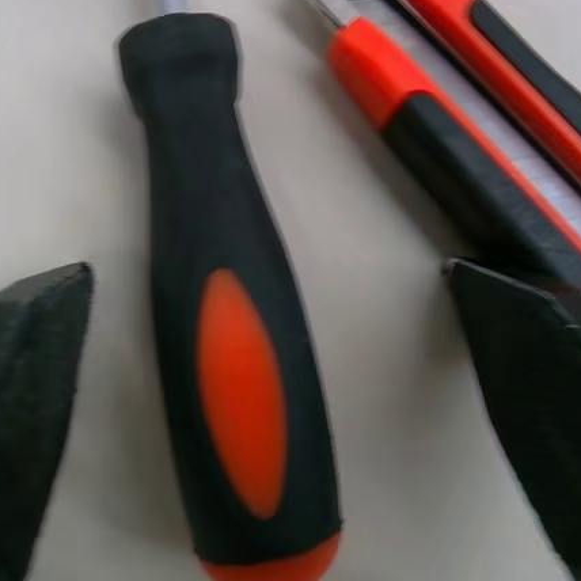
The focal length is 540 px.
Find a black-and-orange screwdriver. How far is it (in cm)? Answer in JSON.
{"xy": [231, 378], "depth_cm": 8.1}
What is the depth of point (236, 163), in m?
0.094
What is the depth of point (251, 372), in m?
0.081
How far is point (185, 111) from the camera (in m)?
0.096
